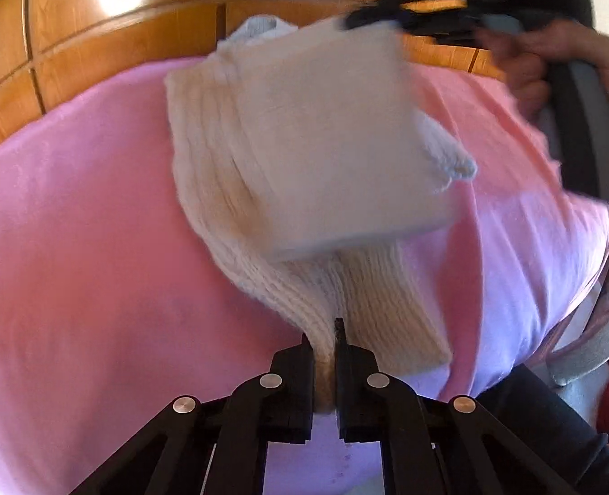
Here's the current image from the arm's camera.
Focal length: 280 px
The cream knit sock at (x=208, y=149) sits 6.8 in from the camera.
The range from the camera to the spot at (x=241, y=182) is 6.1 in.
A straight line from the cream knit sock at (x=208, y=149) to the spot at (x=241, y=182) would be 1.8 in long.
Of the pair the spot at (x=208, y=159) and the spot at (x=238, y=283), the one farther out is the spot at (x=208, y=159).
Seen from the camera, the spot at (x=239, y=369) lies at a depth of 4.2 in.
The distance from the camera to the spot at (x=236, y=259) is 5.0 in.
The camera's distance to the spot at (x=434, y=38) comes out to 5.8 in.
